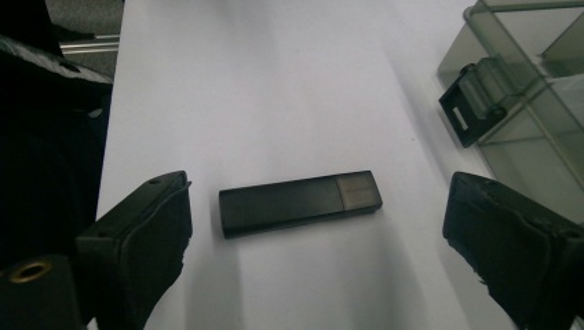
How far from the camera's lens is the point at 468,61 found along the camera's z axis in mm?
134

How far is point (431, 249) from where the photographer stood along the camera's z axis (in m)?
0.115

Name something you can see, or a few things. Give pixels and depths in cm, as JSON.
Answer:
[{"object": "box", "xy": [529, 103], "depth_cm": 10.6}, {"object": "black stick", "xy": [300, 201], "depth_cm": 11.3}]

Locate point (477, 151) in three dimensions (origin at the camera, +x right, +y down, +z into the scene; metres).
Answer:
(0.086, -0.006, 0.138)

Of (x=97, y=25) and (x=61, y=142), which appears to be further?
(x=97, y=25)

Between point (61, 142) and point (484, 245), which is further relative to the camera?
point (61, 142)

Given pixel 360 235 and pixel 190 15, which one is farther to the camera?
pixel 190 15

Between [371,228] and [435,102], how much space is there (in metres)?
0.078

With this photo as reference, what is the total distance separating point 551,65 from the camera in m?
0.160

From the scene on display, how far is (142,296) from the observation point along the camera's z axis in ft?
0.207

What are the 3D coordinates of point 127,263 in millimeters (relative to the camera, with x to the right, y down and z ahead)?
(-32, 19, 58)

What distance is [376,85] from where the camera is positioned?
6.08 inches

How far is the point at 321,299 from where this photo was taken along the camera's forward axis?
0.105m

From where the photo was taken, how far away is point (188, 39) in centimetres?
16.4

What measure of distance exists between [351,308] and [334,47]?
0.132m

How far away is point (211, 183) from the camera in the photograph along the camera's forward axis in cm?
12.4

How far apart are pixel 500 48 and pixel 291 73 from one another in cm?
9.1

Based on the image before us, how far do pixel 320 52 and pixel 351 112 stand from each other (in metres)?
0.043
